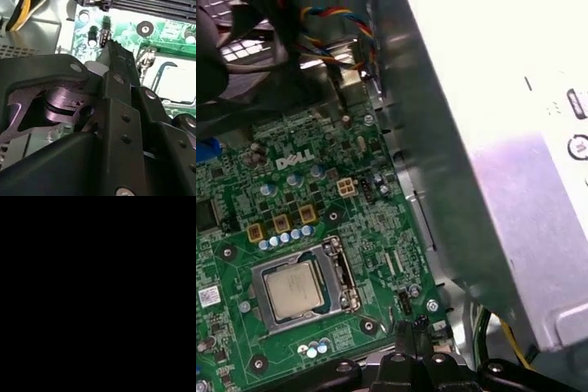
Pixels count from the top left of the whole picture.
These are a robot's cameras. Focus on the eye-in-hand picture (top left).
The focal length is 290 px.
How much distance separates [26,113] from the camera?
111 millimetres

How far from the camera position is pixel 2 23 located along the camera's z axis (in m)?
0.19

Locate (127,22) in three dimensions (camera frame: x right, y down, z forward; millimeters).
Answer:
(21, -52, 197)

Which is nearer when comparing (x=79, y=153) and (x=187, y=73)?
(x=79, y=153)

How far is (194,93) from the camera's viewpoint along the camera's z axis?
0.23 metres

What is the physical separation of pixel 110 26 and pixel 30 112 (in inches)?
4.30

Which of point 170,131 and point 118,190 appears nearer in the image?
point 118,190

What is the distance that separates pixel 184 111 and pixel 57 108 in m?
0.16

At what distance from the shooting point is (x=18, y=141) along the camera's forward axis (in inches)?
4.78

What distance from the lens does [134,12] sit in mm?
192

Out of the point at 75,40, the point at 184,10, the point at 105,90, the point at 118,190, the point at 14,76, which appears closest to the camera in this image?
the point at 118,190

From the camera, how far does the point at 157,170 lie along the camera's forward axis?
93mm

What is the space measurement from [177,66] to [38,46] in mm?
104

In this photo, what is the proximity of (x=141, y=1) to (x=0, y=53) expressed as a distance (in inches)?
3.73

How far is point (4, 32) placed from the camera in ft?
0.60

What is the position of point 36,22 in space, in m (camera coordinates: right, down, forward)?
(-0.044, -0.054, 0.204)

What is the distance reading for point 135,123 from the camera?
9.7 cm
